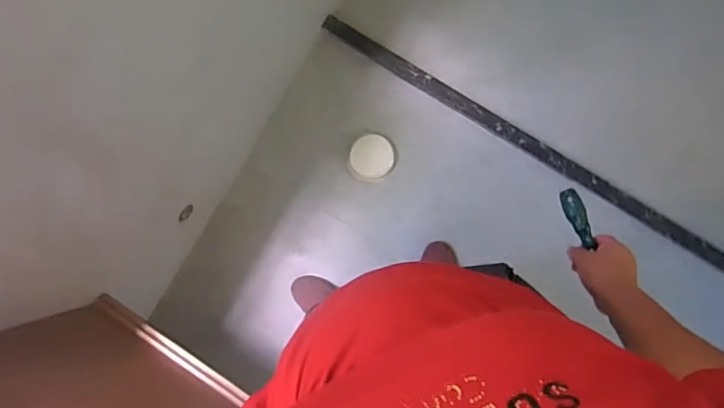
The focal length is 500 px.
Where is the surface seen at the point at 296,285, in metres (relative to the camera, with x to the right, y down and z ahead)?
(-0.171, 0.213, 1.313)

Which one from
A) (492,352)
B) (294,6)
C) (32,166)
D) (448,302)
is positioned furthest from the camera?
(294,6)

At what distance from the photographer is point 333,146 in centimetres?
135.7

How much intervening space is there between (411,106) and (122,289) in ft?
2.66

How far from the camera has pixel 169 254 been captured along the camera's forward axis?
1.21 m

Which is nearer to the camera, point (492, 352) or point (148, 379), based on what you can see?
point (492, 352)

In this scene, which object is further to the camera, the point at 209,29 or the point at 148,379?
the point at 209,29

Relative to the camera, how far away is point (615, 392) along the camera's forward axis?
24.3cm

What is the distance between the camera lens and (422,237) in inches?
51.16

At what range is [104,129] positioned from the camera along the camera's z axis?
923 mm

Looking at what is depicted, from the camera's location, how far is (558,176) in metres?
1.22

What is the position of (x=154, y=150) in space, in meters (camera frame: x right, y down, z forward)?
(-0.433, -0.112, 1.047)

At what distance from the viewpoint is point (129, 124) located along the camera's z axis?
97.8 centimetres

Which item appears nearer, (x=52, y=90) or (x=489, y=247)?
(x=52, y=90)

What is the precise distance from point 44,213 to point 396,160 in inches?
31.79

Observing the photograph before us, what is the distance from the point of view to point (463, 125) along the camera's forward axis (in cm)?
126.8

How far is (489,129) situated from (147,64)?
794 millimetres

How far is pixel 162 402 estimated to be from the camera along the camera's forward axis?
3.107 ft

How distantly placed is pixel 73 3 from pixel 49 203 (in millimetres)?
332

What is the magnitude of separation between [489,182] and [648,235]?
0.40 m

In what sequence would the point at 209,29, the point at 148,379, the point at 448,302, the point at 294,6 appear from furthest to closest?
the point at 294,6 > the point at 209,29 > the point at 148,379 > the point at 448,302

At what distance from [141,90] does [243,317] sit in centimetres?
63.2

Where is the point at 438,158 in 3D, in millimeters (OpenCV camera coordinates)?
(200, -118, 1303)
